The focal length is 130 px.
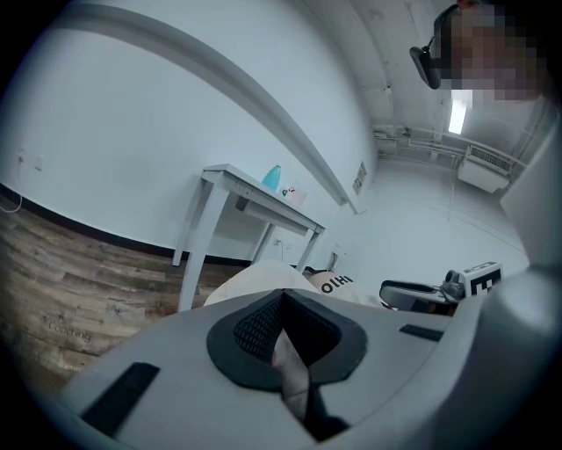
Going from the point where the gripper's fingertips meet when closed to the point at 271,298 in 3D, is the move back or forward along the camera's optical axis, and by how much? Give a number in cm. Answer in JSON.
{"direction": "back", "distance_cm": 2.0}

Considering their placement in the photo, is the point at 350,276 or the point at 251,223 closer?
the point at 251,223

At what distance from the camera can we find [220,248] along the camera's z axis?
1.110 meters

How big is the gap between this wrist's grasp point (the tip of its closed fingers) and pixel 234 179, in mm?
420

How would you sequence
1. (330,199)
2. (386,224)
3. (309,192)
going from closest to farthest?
1. (309,192)
2. (330,199)
3. (386,224)

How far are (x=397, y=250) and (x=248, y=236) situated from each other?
2.537 m

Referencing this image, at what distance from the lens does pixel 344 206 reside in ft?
7.247

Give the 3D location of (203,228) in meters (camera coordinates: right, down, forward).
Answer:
(-0.272, 0.011, 0.422)

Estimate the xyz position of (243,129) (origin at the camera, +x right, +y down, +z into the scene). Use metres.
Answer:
(-0.297, -0.746, 0.889)

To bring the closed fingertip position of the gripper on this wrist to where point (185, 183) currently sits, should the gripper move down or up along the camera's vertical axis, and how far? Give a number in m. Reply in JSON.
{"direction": "up", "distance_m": 0.345}

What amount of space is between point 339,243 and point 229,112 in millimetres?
2643

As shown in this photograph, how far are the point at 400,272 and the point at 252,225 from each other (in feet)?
8.514

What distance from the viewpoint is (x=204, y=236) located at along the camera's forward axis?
0.432 metres

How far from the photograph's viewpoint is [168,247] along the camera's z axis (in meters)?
0.828

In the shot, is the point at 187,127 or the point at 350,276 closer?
the point at 187,127

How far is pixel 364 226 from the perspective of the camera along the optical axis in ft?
7.919

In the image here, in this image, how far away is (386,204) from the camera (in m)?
2.220

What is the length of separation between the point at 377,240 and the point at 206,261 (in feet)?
8.969

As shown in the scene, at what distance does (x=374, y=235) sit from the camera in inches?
88.86

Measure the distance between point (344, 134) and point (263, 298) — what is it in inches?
78.86

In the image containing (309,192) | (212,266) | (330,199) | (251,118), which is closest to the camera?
(251,118)

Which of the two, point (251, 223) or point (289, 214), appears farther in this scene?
point (251, 223)

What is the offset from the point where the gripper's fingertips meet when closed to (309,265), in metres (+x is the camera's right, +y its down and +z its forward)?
(0.473, 0.657, 2.102)

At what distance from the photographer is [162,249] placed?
792 millimetres

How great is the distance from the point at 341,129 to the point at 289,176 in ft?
3.118

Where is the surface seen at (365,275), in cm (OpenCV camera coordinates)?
(159.8, 96.6, 219.4)

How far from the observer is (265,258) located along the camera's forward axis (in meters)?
1.534
